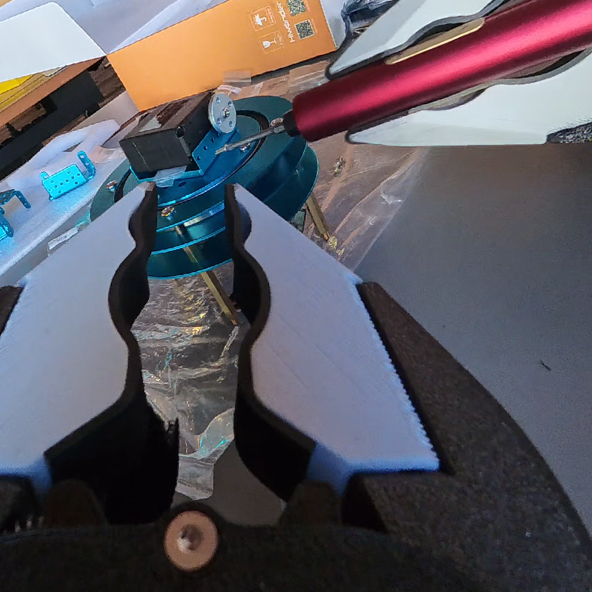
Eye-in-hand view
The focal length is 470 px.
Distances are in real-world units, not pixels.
Going straight from pixel (556,359) to pixel (389,374) covers 5.1 in.
Measured from the camera, pixel (111,387) is 2.8 in away.
The distance from pixel (111,387) to pixel (126,533) is 0.9 in.
Of the pair pixel (556,359) and pixel (126,533), the one farther out is pixel (556,359).
Judging by eye, pixel (404,445) is 2.9 in from the camera.
In camera coordinates, pixel (131,337) has a depth of 3.1 in.
Looking through the camera, pixel (389,374) is about 3.3 in away.
